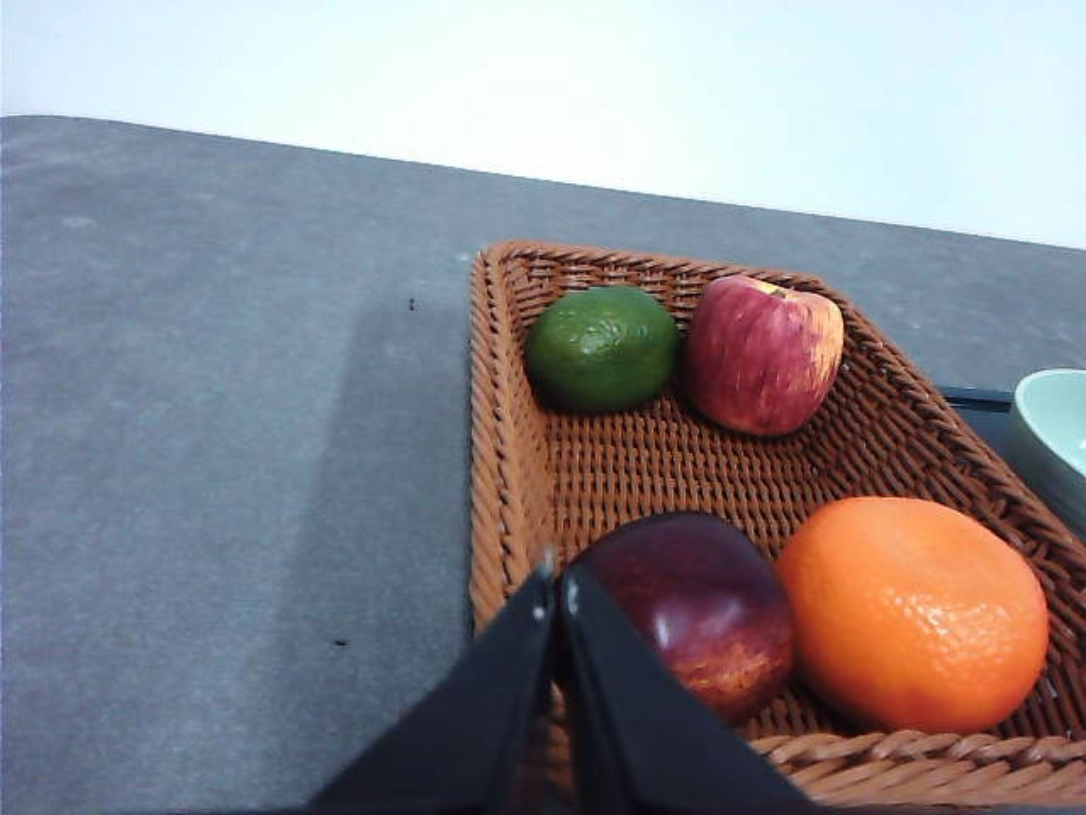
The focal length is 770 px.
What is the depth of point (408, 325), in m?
0.439
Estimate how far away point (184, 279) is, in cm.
44.2
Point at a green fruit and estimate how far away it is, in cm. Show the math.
Position in the image: (601, 343)
Endpoints: (526, 348), (676, 348)
Size in the image = 676 - 526 = 150 px
Actual size ≈ 7.0 cm
Distance = focal length · actual size / size in the image = 770 · 7.0 / 150 = 35.9 cm
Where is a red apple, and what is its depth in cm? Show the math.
Position in the image: (764, 340)
Endpoints: (686, 340), (833, 375)
Size in the image = √((833 - 686)² + (375 - 340)²) = 151 px
Actual size ≈ 6.7 cm
Distance = focal length · actual size / size in the image = 770 · 6.7 / 151 = 34.2 cm
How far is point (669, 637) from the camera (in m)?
0.192
